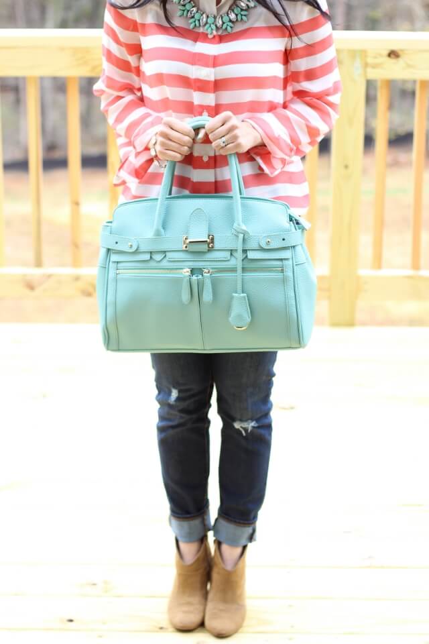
depth from camera for the tan ankle boot at pixel (x=226, y=596)
Give it in m. Round it.
~2.6 meters.
Which of these two is further from the camera: the railing post at pixel (x=347, y=188), the mint green handbag?
The railing post.
In three-dimensional space, how far apart are the shirt cuff at pixel (x=266, y=153) and the railing post at pixel (x=347, y=188) (m)? Round it.
~2.1 meters.
Give the depth of the shirt cuff at pixel (x=266, y=153) relative to the camera. Give it in m. Round it.
~2.4 meters.
Tell me the distance from the viewpoint to point (x=153, y=516). Give it in m. Round it.
~3.0 meters.
Tell me the distance between the tan ankle boot at pixel (x=226, y=596) and the distressed jeans at pixel (x=194, y=439). Give it in m. Round it.
~0.3 meters.
Depth estimate for the zipper at pixel (x=204, y=277), please. Give it in m. Round it.
~2.4 meters.
